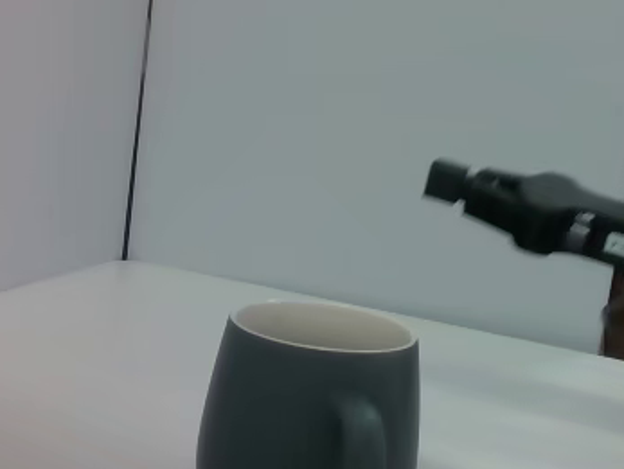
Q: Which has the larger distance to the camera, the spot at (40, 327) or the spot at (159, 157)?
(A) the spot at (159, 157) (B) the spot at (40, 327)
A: A
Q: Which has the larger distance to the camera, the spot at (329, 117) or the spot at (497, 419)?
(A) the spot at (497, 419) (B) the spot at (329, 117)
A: B
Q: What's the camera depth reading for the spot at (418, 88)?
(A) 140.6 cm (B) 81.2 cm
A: B
